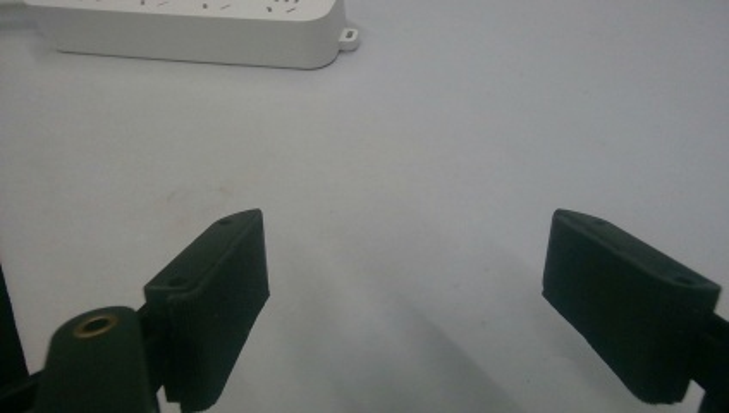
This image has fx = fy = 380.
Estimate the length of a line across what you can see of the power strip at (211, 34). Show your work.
True span ~ 20.8 cm
Edges: (45, 34), (356, 34)
Span in the image = 356 - 45 = 311 px
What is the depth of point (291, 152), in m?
0.189
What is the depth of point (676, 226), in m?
0.157
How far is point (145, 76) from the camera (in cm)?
23.5
